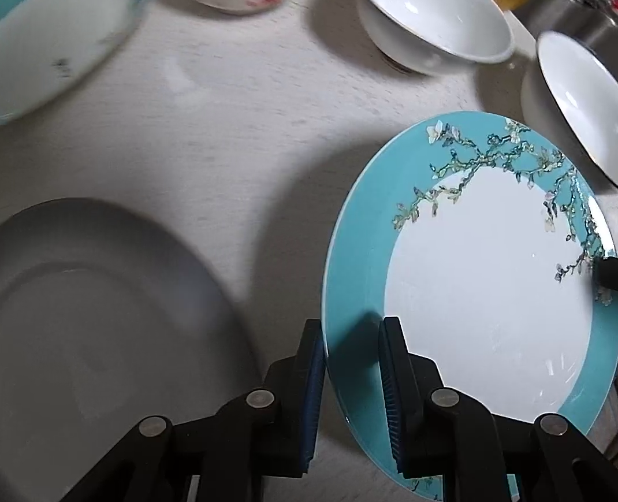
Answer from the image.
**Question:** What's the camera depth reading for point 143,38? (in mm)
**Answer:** The camera depth at point 143,38 is 219 mm.

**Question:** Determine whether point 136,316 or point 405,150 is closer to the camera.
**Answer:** Of point 136,316 and point 405,150, the one in front from the camera's view is point 405,150.

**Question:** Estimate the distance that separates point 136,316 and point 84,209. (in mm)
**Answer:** A string stretched from point 136,316 to point 84,209 would measure 62 mm.

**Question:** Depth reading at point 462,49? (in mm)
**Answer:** The z-distance from the camera to point 462,49 is 234 mm.

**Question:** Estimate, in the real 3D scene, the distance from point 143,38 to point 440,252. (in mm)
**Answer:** The distance from point 143,38 to point 440,252 is 261 mm.

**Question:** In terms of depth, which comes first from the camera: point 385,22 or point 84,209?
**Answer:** In the comparison between point 385,22 and point 84,209, the closer to the camera is point 84,209.

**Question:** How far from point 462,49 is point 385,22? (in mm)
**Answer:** As the crow flies, point 385,22 to point 462,49 is 89 mm.

